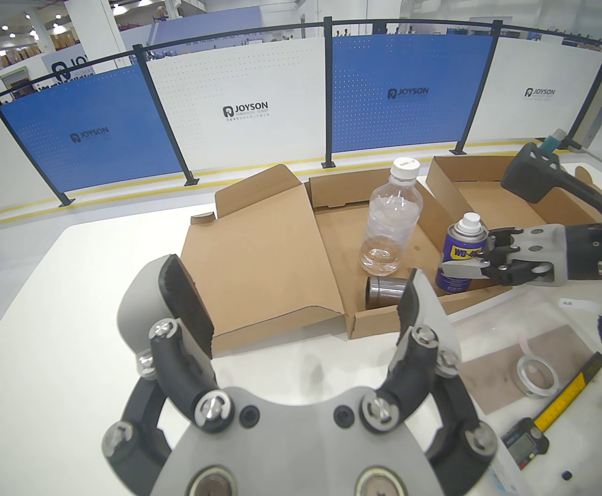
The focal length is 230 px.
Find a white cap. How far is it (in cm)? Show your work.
Pixel: (406, 170)
Opposite edges: (391, 166), (418, 170)
Size in the image = sqrt((418 - 391)^2 + (170 - 166)^2) = 27 px
Physical size ≈ 2.9 cm
Distance from the camera = focal length * physical size / size in the image = 230 * 2.9 / 27 = 24.7 cm
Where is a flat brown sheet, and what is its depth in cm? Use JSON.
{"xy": [534, 346], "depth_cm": 27.4}
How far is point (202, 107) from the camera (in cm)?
188.1
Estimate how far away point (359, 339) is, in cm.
30.8
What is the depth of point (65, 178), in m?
2.17
